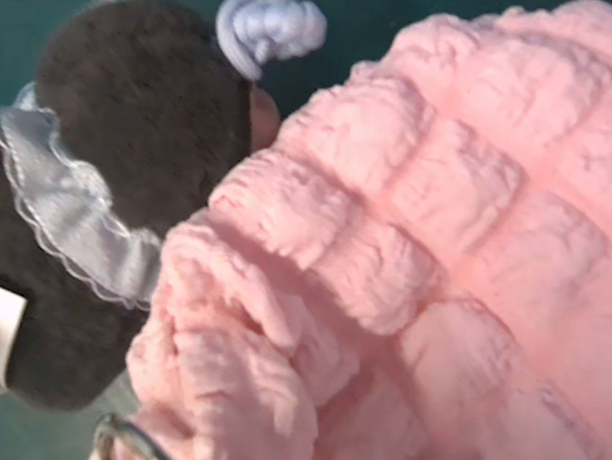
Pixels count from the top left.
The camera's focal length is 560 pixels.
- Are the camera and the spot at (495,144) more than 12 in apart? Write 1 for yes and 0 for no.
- 0
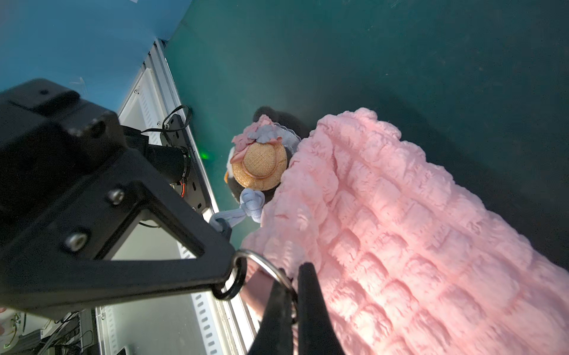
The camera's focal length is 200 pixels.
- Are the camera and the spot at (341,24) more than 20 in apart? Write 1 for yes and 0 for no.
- 0
